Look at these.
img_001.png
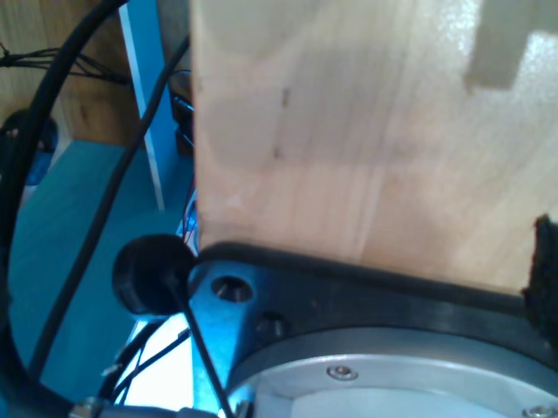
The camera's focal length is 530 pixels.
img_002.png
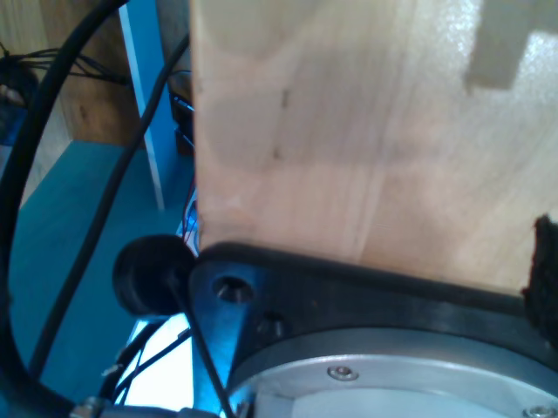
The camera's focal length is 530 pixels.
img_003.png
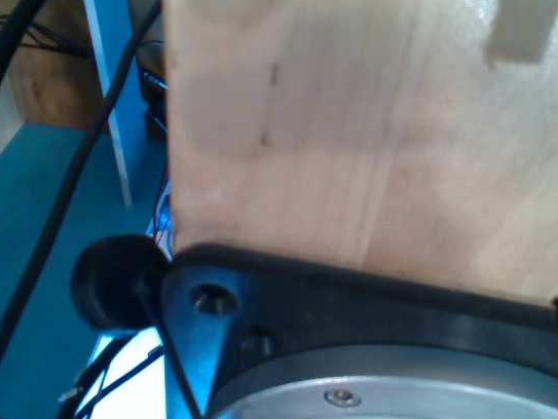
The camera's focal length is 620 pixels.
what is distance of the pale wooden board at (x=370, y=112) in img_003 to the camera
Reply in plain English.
Relative to the camera, the pale wooden board at (x=370, y=112) in img_003 sits at a depth of 4.3 inches.

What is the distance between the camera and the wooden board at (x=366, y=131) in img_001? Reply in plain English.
The distance from the camera to the wooden board at (x=366, y=131) in img_001 comes out to 4.2 inches.

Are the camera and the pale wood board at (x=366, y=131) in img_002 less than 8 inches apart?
yes

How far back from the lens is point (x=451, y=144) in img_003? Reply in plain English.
Point (x=451, y=144) in img_003 lies at roughly 4.3 inches from the camera.

